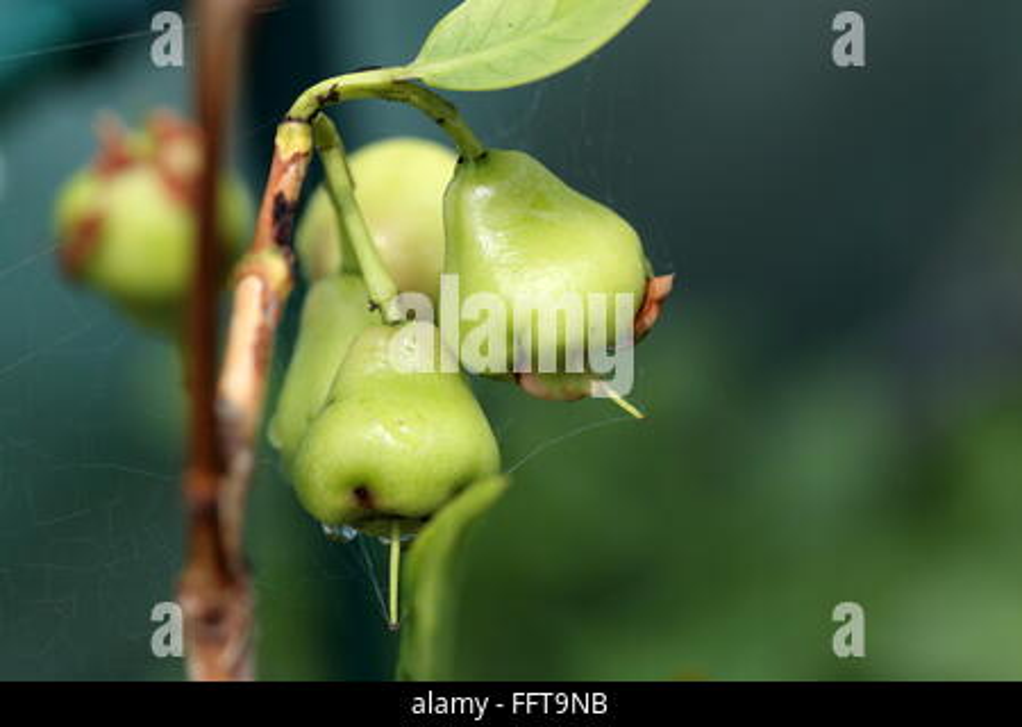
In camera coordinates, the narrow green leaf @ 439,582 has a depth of 40.6 centimeters.
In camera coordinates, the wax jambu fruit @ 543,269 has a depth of 42.9 centimeters.
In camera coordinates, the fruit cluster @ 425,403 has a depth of 43.5 centimeters.
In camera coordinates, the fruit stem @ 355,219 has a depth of 44.2 centimeters.
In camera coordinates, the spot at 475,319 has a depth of 43.5 centimeters.
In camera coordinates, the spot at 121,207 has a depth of 38.5 centimeters.
